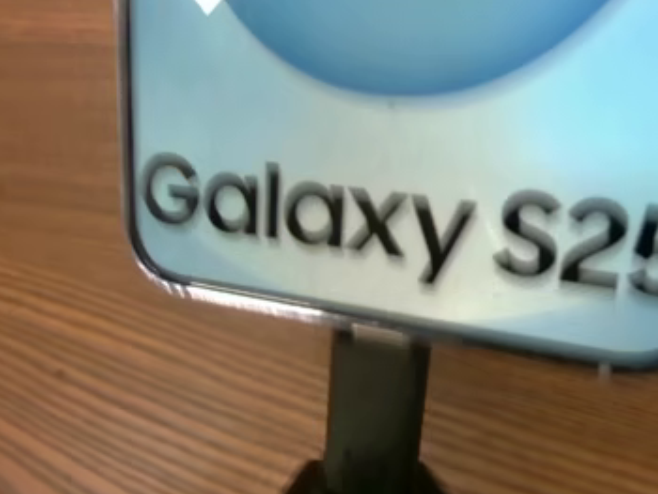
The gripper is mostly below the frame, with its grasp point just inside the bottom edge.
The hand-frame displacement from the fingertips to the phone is 0.8 cm to the right, 6.0 cm up and 1.3 cm back.
